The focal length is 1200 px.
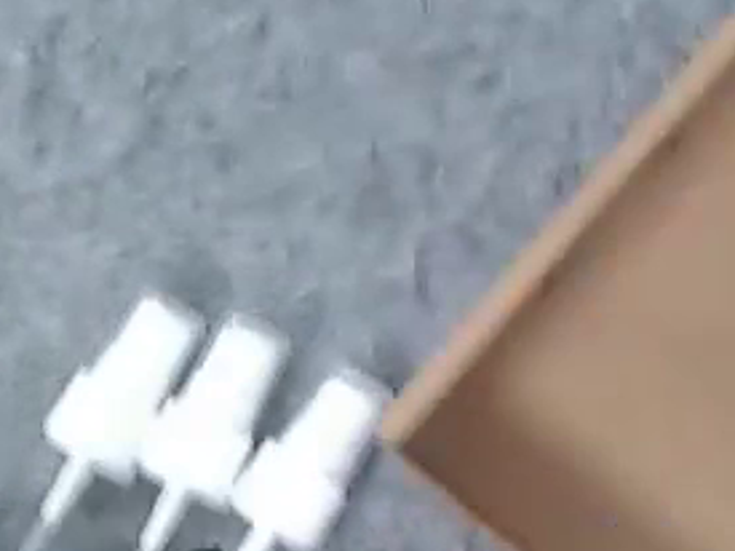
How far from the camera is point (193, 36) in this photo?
0.305m

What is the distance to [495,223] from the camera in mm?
293

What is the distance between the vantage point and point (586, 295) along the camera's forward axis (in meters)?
0.301

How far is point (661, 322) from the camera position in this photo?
0.973 feet

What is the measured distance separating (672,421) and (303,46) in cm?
12.8

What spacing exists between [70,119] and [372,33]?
77 mm

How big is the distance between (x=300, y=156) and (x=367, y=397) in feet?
0.202

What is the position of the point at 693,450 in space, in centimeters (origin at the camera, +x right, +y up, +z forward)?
(7.8, -4.2, 28.9)

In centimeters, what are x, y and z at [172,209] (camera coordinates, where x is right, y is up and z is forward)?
(-4.8, 1.6, 29.8)

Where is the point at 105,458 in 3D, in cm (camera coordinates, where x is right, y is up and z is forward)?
(-6.3, -4.4, 28.5)

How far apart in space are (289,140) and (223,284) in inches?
1.54

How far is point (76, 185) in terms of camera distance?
300 mm

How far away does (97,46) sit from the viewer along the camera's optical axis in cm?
30.6

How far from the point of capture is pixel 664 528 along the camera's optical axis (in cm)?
28.5

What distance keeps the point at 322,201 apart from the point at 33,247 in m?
0.072

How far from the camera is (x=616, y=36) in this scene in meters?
0.301

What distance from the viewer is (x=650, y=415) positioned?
0.291 meters

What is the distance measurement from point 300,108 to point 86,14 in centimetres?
5.9
